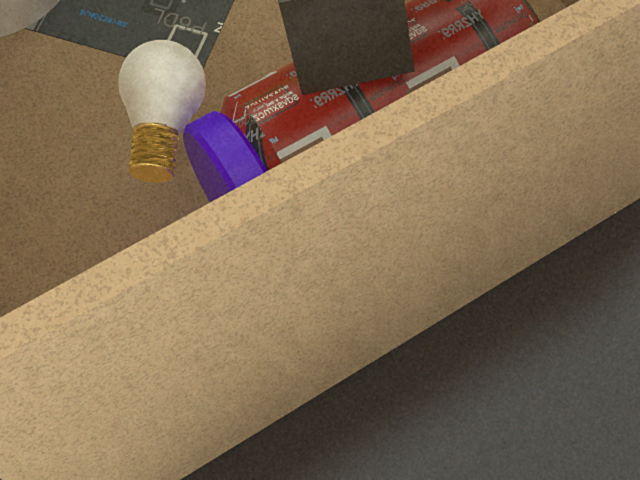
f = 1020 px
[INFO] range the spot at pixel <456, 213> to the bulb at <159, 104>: 4.8 in
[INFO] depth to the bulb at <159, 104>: 14.4 in
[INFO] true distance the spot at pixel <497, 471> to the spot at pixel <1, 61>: 10.8 in
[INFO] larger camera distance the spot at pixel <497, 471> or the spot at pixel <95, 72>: the spot at pixel <95, 72>
